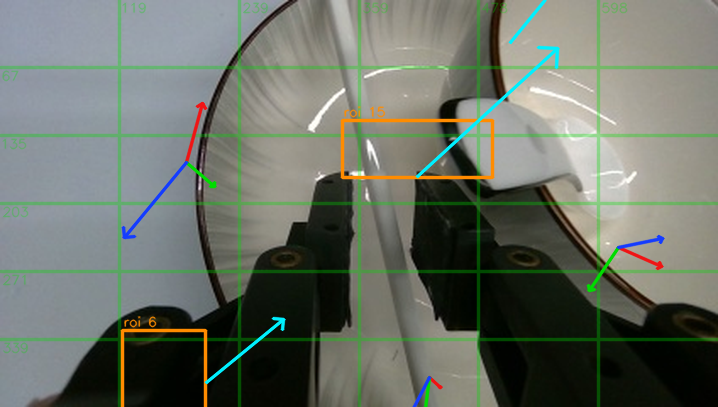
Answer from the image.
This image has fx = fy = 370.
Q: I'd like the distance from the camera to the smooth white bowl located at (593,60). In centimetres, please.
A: 13.7
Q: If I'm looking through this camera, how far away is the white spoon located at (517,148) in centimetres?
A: 6.1
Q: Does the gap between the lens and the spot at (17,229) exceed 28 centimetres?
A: no
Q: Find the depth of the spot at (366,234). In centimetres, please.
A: 13.3
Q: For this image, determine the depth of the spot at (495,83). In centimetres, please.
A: 8.0
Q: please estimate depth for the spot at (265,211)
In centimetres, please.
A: 12.2
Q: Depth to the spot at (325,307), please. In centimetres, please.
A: 7.3
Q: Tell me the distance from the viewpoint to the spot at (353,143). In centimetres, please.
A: 14.4
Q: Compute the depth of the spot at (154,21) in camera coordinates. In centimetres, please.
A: 14.5
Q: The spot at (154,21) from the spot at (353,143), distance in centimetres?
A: 9.3
